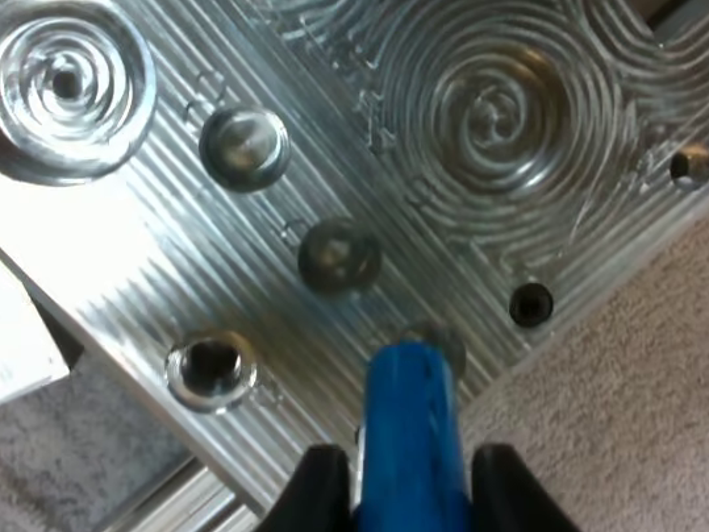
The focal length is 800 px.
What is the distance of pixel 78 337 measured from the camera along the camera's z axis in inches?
6.76

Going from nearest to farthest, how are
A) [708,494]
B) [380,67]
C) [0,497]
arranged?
[380,67] → [0,497] → [708,494]

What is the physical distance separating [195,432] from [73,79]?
78mm

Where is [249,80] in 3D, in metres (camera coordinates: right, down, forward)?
(-0.021, -0.037, 0.164)

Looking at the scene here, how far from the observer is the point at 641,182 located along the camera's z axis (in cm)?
18.0

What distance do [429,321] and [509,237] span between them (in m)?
0.026

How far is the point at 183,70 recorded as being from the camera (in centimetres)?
16.2

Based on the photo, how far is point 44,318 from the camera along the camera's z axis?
7.72 inches

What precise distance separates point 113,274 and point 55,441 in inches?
3.41

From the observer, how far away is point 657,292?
0.248m

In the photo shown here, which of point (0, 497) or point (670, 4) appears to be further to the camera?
point (0, 497)

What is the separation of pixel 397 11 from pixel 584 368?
0.135m

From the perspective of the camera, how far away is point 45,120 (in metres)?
0.164

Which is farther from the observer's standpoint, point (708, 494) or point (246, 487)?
point (708, 494)

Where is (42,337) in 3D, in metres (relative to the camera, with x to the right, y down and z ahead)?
(-0.075, 0.017, 0.196)

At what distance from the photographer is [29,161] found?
0.163 metres

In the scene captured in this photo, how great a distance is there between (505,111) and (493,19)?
0.063 ft

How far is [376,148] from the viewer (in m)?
0.170

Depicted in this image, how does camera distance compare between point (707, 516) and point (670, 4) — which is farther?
point (707, 516)

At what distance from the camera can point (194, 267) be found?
6.67 inches

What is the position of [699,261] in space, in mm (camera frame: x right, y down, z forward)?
(107, -1, 248)

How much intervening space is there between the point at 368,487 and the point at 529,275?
0.090m

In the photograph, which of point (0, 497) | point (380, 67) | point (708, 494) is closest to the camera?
point (380, 67)
